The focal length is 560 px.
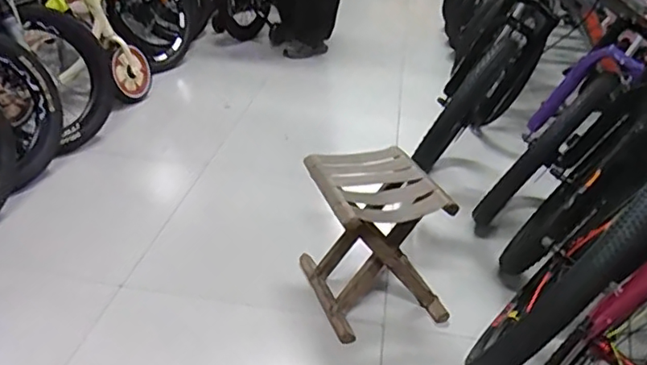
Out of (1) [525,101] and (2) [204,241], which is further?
(1) [525,101]

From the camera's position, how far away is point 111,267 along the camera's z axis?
57.26 inches

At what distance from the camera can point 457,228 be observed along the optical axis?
4.929ft

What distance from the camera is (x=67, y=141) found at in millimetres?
1697

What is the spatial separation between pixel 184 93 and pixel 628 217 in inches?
69.24

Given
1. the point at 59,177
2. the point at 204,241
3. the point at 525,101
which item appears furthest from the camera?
the point at 525,101

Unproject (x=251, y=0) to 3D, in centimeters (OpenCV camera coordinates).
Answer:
(-34.0, -85.7, 262.9)

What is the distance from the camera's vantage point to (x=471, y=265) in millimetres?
1394

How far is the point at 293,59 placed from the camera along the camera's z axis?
8.120 feet

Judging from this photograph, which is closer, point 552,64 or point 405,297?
point 405,297

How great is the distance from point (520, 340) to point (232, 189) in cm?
93.1

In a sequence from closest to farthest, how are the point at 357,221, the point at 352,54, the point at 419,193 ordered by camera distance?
the point at 357,221 → the point at 419,193 → the point at 352,54

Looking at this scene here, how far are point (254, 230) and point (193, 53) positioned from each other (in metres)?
1.321

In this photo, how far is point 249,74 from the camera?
228.8cm

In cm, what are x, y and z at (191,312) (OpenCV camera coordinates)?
(-28.3, 27.9, 119.5)

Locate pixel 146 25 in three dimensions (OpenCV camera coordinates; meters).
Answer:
(-0.724, -0.643, 2.281)

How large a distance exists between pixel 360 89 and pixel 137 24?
935 mm

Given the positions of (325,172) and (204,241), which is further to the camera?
(204,241)

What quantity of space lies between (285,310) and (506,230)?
64.1cm

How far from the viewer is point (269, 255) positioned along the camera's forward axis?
1.366 meters

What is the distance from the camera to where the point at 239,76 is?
2.280 m

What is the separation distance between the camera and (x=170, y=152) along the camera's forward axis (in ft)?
6.186

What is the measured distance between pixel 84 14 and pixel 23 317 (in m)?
1.303
